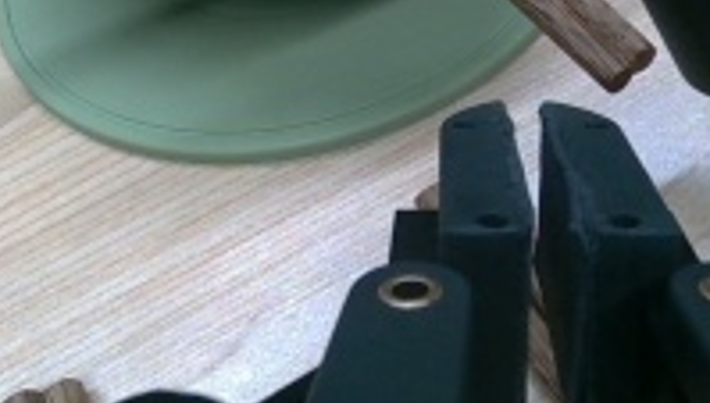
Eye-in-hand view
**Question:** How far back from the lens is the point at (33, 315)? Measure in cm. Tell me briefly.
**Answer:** 16.2cm, roughly.

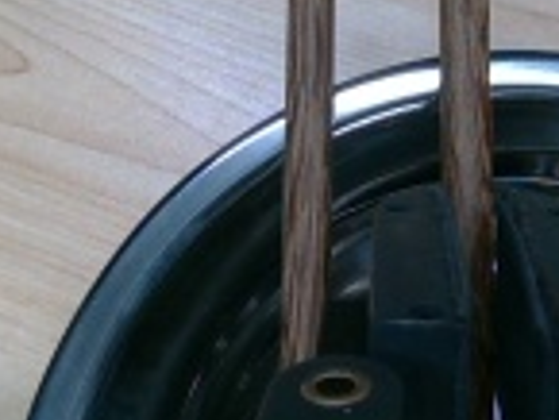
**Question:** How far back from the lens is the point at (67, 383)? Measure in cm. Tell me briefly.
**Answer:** 10.1cm, roughly.

